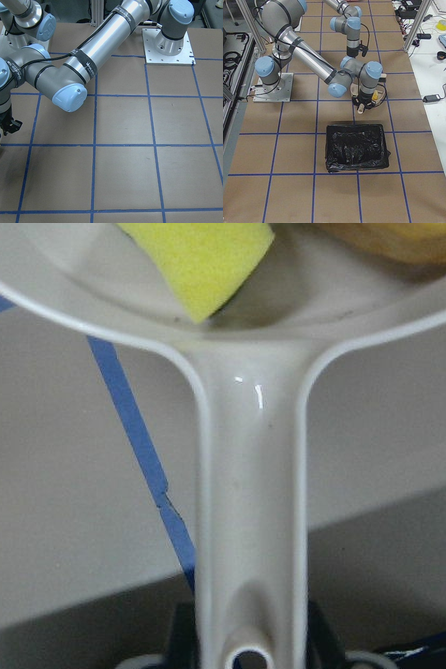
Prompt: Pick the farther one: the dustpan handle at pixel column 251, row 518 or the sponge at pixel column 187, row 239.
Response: the sponge

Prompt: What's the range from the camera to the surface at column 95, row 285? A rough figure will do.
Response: around 0.20 m

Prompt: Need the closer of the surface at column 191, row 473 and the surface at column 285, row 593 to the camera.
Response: the surface at column 285, row 593

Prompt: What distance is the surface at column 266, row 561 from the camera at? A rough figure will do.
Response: around 0.14 m

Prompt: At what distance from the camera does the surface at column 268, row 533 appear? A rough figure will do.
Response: around 0.14 m

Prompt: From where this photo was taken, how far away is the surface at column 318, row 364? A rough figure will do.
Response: around 0.15 m

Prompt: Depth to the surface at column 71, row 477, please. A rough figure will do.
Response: around 0.24 m

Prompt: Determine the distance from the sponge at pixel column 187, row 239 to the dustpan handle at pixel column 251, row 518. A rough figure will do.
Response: around 0.10 m

